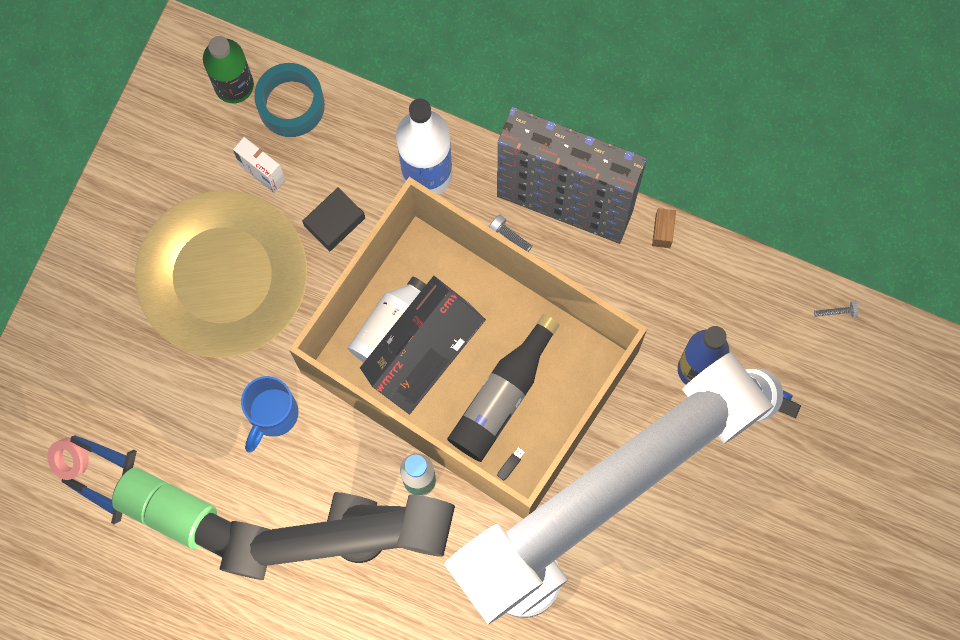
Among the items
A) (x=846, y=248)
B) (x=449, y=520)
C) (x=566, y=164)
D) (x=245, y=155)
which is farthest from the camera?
(x=846, y=248)

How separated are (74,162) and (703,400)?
166.8cm

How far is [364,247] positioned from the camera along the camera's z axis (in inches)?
106.14

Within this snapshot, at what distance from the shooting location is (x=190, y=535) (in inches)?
99.93

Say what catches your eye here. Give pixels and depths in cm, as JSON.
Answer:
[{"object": "mug", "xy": [268, 409], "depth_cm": 281.5}, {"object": "plate", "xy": [221, 274], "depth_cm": 286.0}]

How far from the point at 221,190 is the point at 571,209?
529mm

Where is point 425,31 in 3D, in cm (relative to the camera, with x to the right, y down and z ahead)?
(-10.5, -55.8, 370.7)

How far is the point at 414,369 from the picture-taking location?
8.752 feet

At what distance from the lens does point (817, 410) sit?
9.233 feet

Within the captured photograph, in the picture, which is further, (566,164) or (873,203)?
(873,203)

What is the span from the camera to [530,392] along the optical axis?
2820 millimetres

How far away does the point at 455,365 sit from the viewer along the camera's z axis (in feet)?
9.281

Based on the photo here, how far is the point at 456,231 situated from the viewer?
2.805 metres

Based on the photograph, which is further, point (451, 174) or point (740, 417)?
point (451, 174)

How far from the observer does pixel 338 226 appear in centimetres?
284.4

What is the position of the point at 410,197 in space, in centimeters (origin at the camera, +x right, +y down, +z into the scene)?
(-10.0, -17.7, 276.6)

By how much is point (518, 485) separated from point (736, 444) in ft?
1.066

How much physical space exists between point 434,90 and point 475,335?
3.167ft
